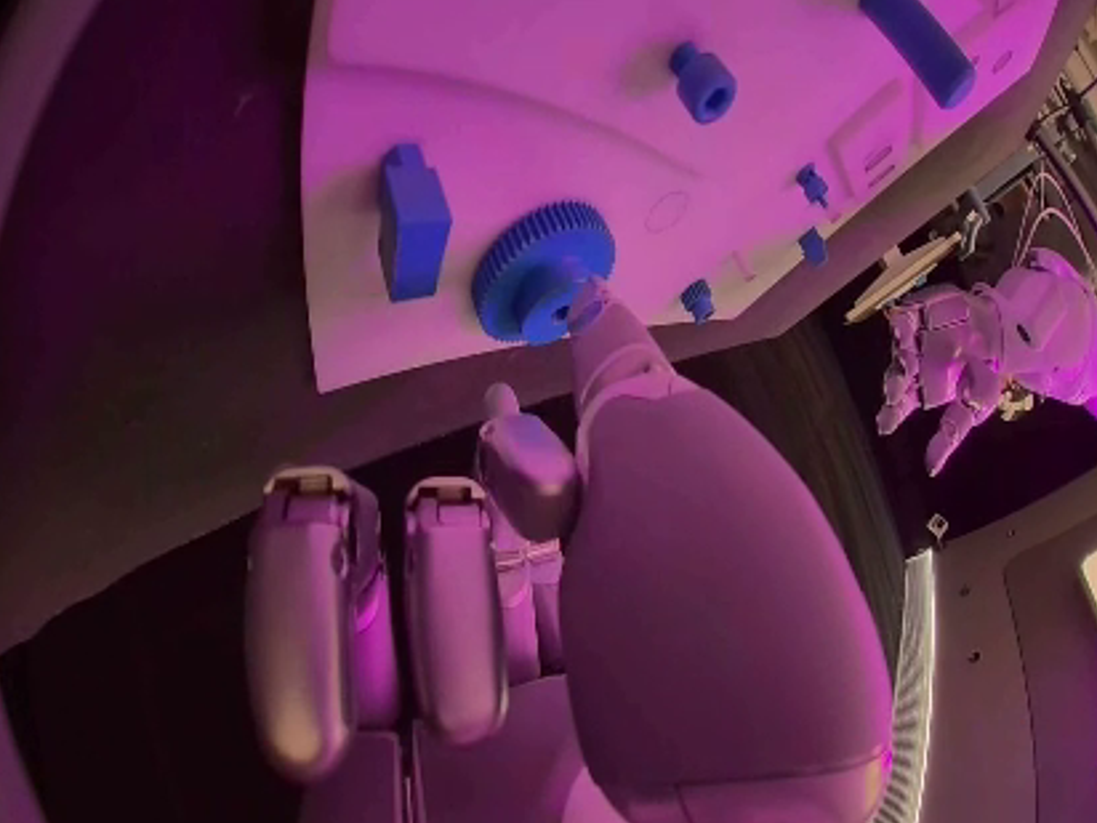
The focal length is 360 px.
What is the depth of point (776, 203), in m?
0.184
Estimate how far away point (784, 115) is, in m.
0.116
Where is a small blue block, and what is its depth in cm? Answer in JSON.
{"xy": [411, 219], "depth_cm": 6.2}
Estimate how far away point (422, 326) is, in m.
0.138
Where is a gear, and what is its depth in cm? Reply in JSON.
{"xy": [536, 273], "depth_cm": 12.4}
